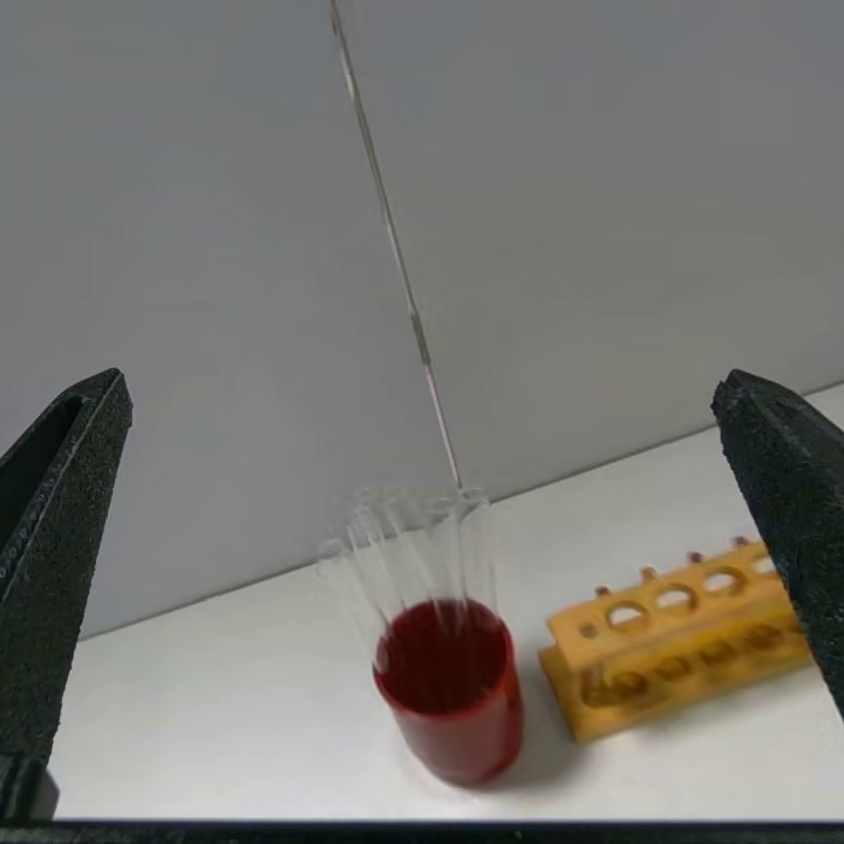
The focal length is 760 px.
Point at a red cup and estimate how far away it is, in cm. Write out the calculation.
Position in the image: (448, 678)
Edge pixels: (433, 601), (464, 784)
Size in pixels = sqrt((464 - 433)**2 + (784 - 601)**2) = 186 px
Physical size ~ 10.7 cm
Depth = focal length * physical size / size in pixels = 760 * 10.7 / 186 = 43.7 cm
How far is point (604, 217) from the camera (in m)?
0.495
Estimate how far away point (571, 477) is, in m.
0.628
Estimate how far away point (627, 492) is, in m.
0.598
